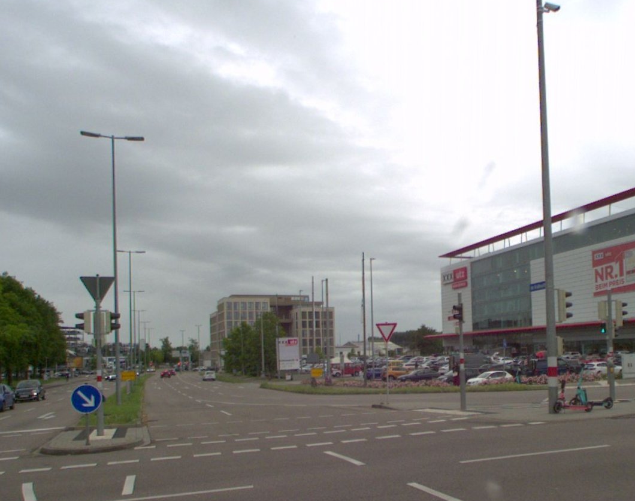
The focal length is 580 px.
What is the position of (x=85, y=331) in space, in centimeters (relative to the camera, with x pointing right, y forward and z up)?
(-579, 1533, -211)

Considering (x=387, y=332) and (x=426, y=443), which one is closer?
(x=426, y=443)

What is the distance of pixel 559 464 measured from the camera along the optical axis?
7.11 metres

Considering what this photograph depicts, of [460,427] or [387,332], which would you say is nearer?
[460,427]

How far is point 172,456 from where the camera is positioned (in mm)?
10880

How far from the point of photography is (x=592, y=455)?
7.69 metres

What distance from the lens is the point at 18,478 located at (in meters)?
9.34

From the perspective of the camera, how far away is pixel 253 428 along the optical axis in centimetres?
1532

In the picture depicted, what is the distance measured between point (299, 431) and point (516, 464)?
7.09 metres

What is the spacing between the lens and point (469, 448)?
30.0ft

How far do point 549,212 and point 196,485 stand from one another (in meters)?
11.1

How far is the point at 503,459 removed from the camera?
26.0ft

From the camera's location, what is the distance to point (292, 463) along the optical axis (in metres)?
8.86

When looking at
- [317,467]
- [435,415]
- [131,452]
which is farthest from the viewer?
[435,415]

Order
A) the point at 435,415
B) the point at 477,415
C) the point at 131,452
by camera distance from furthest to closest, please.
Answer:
1. the point at 435,415
2. the point at 477,415
3. the point at 131,452

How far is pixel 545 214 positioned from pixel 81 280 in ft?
39.5

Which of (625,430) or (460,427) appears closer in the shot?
(625,430)

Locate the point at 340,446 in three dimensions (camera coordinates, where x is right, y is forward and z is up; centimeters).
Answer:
(48, 1060, -365)

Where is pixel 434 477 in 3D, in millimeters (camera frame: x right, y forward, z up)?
(1502, 6923, -2833)

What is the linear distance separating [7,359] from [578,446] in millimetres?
76688

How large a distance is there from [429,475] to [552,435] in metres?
4.17

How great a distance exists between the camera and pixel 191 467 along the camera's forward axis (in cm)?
930

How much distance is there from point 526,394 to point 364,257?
2417 cm
